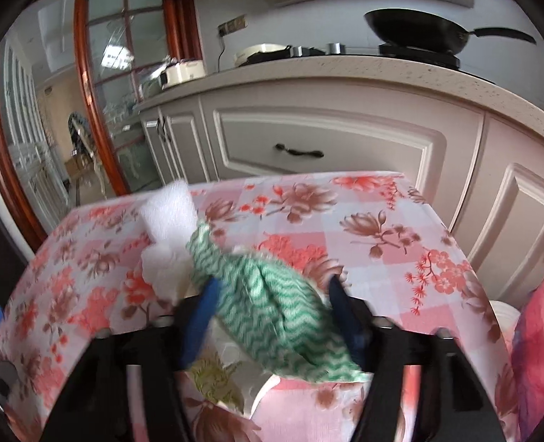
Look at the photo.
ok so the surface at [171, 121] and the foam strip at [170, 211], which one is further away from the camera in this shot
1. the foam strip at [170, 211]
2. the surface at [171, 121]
2. the surface at [171, 121]
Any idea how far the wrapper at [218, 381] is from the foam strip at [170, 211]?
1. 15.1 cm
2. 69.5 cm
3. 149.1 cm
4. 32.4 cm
1. 15.1 cm
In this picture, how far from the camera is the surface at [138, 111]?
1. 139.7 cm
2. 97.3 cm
2. 97.3 cm
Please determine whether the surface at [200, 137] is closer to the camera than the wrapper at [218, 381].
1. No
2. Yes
1. No
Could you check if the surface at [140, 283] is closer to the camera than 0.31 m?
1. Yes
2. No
1. Yes
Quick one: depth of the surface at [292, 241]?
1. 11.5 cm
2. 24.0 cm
2. 24.0 cm
